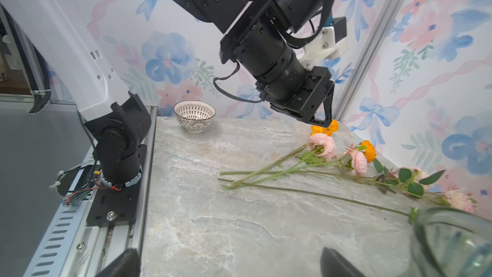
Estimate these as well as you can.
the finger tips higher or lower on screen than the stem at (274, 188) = lower
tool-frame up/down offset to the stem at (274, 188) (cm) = down: 17.9
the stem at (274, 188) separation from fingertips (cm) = 35.1
